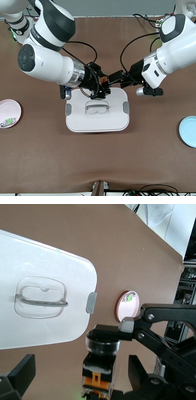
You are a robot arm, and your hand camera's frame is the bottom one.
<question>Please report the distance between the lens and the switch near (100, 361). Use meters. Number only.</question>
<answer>0.188</answer>
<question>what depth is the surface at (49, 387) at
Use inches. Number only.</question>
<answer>24.5</answer>
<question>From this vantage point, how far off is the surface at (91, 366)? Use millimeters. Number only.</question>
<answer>186</answer>
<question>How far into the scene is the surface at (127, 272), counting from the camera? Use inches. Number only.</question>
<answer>31.7</answer>
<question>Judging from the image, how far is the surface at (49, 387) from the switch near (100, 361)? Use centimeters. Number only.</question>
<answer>55.1</answer>
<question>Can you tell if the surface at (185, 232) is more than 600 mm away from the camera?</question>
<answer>yes</answer>
